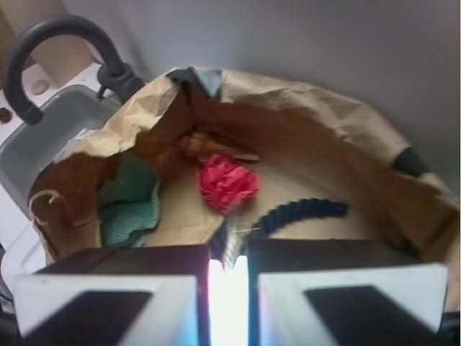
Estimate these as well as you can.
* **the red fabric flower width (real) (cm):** 4.5
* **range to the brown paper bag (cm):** 20.8
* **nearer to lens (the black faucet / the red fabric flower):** red fabric flower
